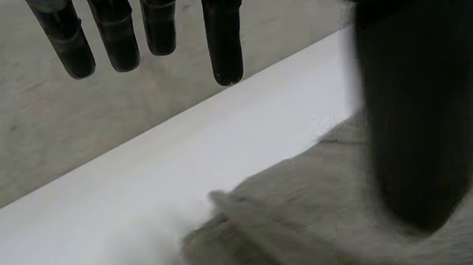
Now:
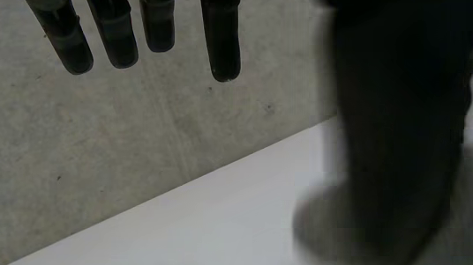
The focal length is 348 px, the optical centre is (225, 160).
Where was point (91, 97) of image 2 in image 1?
[37, 36]
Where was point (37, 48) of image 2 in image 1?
out of view
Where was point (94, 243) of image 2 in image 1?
[60, 192]
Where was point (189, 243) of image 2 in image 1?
[158, 178]
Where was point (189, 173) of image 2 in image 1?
[157, 116]
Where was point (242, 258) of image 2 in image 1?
[213, 183]
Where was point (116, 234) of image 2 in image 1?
[82, 181]
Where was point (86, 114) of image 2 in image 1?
[34, 56]
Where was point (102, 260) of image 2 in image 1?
[68, 206]
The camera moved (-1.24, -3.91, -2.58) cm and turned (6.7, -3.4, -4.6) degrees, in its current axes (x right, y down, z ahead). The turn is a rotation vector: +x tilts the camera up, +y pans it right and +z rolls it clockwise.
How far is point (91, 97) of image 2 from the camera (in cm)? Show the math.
Match in image 1: (37, 36)
Lens distortion: small
With the camera's turn undone = (37, 36) rotated by (-6.7, 3.4, 4.6) degrees = (77, 70)
Disparity in y = 70 - 97 = -27 px
Pixels from centre = 70 - 160 = -90 px
Depth = (focal length * move down - pixels from centre * move ahead) / disparity = (348 * (-3.91) - (-90) * (-2.58)) / (-27) = (-1360.68 - 232.2) / (-27) = -1592.88 / (-27) = 59.0 cm
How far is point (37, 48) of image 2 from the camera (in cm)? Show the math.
Match in image 1: out of view, so can't triangulate
Depth ≈ 53.8 cm
